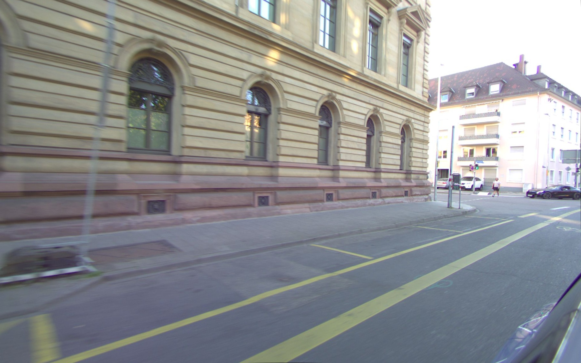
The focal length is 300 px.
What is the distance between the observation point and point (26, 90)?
5.83 metres

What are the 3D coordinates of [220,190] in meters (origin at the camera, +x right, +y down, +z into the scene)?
(-1.93, 0.33, 8.75)

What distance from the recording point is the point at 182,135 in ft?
26.4

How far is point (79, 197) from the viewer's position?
637 cm

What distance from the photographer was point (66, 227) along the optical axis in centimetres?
611

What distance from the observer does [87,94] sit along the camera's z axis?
21.5 ft

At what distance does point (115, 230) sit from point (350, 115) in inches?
389

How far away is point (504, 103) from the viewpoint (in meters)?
36.9

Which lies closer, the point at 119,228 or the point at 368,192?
the point at 119,228

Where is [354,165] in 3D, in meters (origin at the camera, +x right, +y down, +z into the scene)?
(3.02, -0.52, 13.30)

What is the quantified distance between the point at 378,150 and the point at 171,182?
1088cm

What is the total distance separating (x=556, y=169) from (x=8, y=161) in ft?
159

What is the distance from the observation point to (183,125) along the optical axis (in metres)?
8.13

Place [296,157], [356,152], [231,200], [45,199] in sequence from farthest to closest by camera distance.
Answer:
1. [356,152]
2. [296,157]
3. [231,200]
4. [45,199]

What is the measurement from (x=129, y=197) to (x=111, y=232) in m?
0.83

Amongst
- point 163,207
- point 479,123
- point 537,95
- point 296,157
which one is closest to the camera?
point 163,207

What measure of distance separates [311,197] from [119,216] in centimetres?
647

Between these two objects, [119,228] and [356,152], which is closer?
[119,228]

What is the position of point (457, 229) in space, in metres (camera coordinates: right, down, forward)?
(5.26, 1.53, 9.27)

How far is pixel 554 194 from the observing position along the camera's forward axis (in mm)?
26489

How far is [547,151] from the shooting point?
33.8 m

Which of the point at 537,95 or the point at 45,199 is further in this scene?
the point at 537,95

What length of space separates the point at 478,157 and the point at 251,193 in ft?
126
